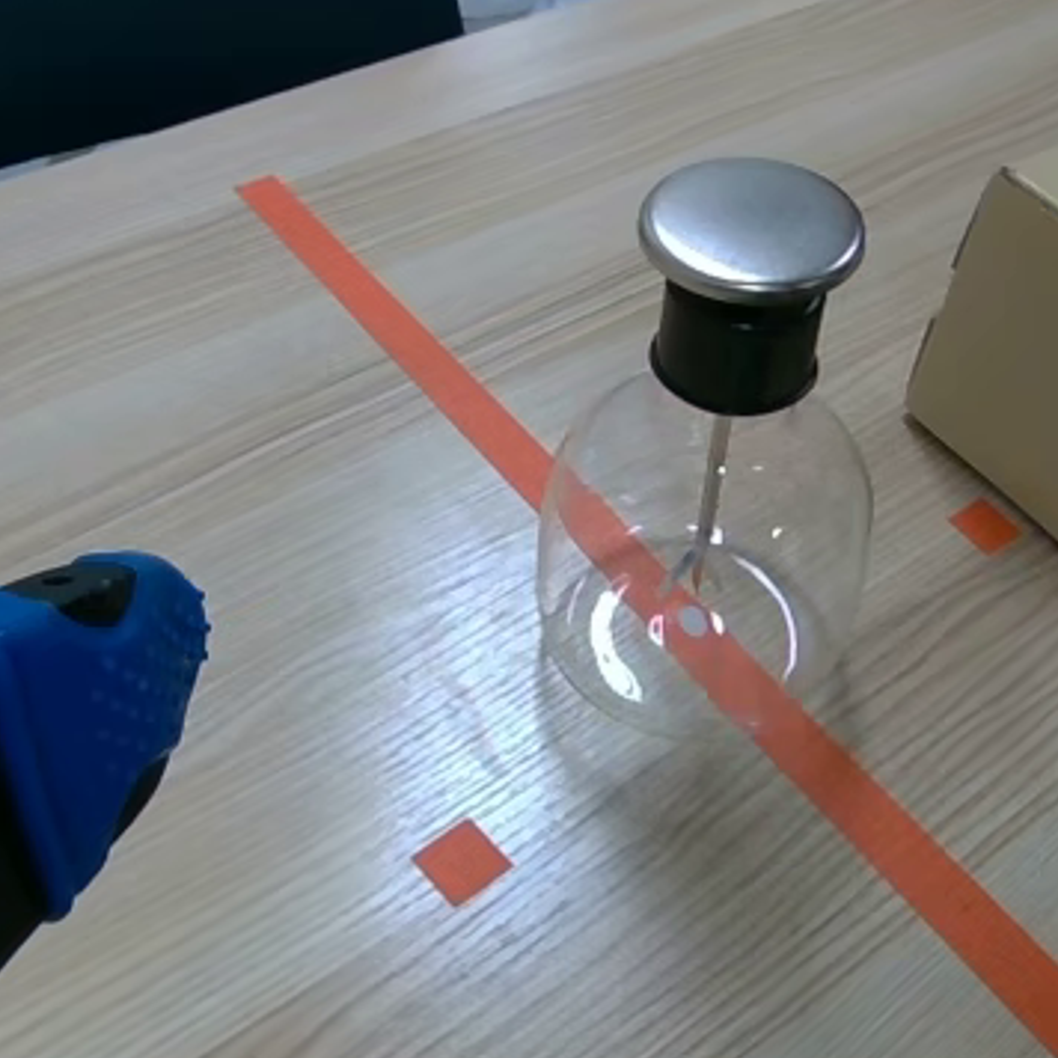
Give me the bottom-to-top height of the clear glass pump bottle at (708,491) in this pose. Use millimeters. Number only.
153

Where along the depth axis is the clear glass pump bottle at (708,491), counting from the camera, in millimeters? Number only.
289

